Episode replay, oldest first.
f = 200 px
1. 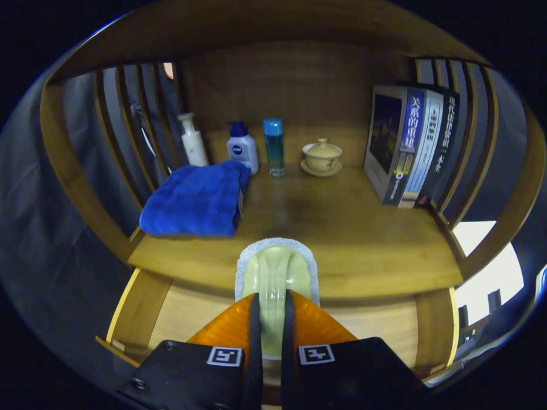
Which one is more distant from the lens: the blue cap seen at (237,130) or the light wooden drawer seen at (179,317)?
blue cap

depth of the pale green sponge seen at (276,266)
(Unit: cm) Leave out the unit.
14.5

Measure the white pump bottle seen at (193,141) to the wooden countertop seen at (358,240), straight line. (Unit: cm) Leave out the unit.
39.6

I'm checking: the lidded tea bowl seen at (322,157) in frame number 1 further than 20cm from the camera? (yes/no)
yes

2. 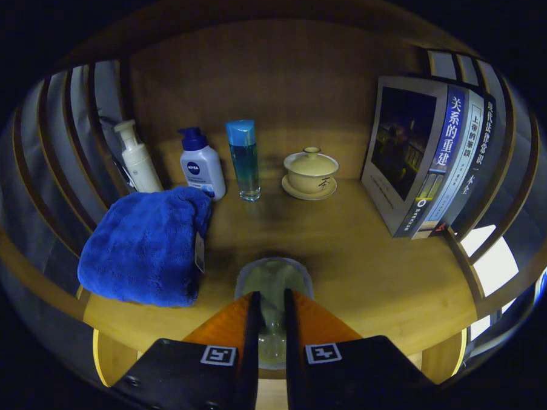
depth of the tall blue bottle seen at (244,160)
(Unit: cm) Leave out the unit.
25.5

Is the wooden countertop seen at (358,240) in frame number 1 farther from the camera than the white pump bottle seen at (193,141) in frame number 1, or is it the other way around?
white pump bottle

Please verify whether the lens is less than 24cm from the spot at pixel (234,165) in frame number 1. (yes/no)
no

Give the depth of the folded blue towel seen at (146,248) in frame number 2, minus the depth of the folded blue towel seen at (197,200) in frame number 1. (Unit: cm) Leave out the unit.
-12.4

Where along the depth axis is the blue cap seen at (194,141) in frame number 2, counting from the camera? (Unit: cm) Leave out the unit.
25.1

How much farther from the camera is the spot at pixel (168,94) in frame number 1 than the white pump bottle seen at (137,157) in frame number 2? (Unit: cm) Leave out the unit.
8.0

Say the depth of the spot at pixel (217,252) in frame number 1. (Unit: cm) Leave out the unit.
26.5

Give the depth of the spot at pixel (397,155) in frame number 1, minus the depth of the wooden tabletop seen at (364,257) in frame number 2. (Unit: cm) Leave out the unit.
5.2

